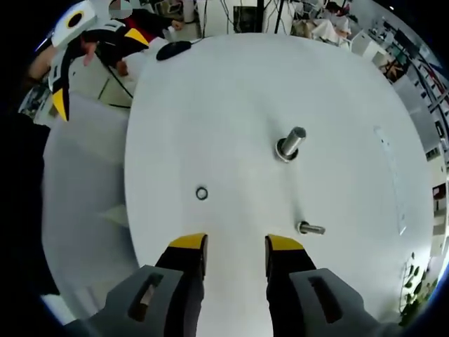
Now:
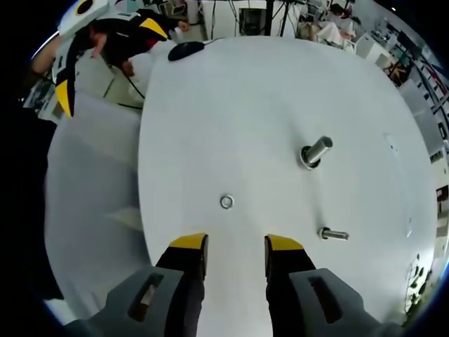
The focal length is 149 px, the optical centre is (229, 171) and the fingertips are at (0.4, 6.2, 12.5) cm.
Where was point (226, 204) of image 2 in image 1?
[201, 196]
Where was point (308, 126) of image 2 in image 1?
[288, 119]
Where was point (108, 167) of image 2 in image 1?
[98, 167]
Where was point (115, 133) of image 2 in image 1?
[105, 133]
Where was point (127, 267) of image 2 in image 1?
[116, 263]
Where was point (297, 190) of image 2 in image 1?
[273, 183]
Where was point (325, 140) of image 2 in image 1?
[297, 131]
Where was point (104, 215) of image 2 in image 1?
[96, 215]
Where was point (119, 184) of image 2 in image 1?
[109, 183]
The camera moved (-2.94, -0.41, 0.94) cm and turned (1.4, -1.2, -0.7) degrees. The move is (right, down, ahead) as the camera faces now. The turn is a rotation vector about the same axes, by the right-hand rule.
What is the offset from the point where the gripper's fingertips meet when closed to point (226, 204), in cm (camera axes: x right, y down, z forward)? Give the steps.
In image 1: (201, 196)
Lens distortion: small
With the camera's turn undone = (201, 196) rotated by (-1.4, 1.2, 0.7) degrees = (204, 199)
Parallax in x = 204 − 226 = -22 px
Pixels from centre = 204 − 229 = -25 px
Depth = (focal length × move right − pixels from centre × move ahead) ÷ parallax = (149 × (-2.94) − (-25) × 0.94) ÷ (-22) = (-438.06 − (-23.5)) ÷ (-22) = -414.56 ÷ (-22) = 18.8 cm
Right of the camera = (x − centre x) × depth ÷ focal length = (226 − 229) × 18.8 ÷ 149 = -0.4 cm
Down from the camera = (y − centre y) × depth ÷ focal length = (204 − 171) × 18.8 ÷ 149 = 4.2 cm
From the fingertips = (right, down, depth) − fingertips = (-0.4, 4.2, 18.8) − (0.4, 6.2, 12.5) = (-0.8, -2.0, 6.3) cm
Between the fingers? no
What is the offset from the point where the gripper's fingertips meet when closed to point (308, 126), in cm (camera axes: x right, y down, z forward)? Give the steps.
In image 1: (288, 119)
Lens distortion: too large to triangulate
Estimated depth ≈ 22.5 cm
Right of the camera ≈ 13.7 cm
Down from the camera ≈ -8.0 cm
From the fingertips = (right, down, depth) − fingertips = (13.7, -8.0, 22.5) − (0.4, 6.2, 12.5) = (13.3, -14.2, 10.0) cm
Between the fingers? no
